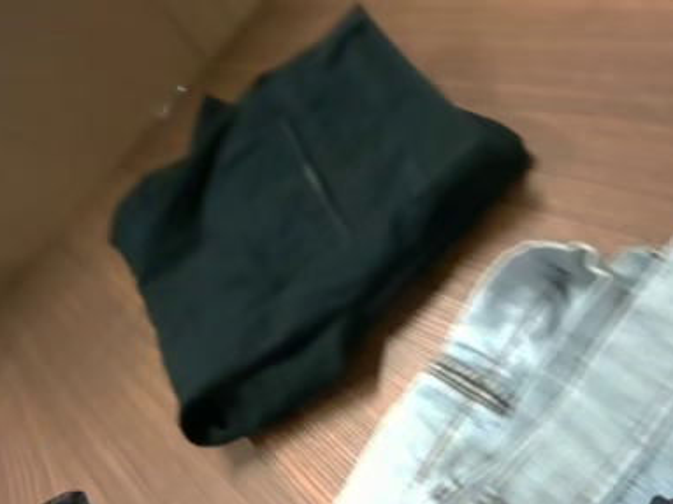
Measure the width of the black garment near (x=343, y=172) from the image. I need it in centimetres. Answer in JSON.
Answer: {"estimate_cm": 24.8}
